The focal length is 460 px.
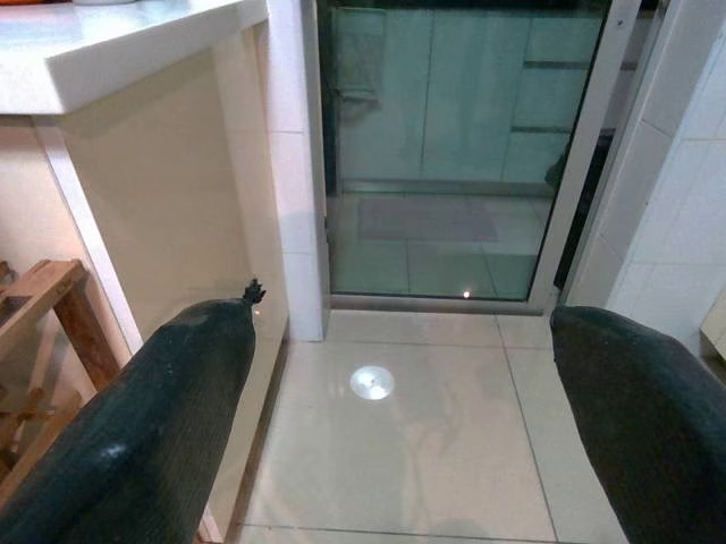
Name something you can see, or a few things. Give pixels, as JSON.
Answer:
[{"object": "mat", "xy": [425, 219]}, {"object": "glass sliding door", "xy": [454, 159]}]

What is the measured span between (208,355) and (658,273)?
1109 mm

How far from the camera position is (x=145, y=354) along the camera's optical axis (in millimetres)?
73

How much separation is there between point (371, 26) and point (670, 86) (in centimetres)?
57.2

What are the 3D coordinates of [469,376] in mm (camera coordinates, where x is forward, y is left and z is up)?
(1013, -222, -230)

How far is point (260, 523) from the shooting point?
0.79 meters

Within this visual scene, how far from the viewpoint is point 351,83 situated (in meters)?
0.98

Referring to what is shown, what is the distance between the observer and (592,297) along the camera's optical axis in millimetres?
1135

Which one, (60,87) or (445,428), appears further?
(445,428)

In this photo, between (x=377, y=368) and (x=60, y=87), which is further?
(x=377, y=368)

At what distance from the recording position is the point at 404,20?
90.9cm

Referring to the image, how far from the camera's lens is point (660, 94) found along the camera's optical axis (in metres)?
0.87

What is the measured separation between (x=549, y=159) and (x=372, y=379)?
0.64 metres

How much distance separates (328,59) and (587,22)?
0.51 m

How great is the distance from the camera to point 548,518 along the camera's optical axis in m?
0.80

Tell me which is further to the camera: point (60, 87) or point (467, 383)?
point (467, 383)

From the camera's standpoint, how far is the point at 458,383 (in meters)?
1.00

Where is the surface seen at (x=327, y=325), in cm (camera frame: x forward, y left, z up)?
(113.2, 9.7, -13.2)
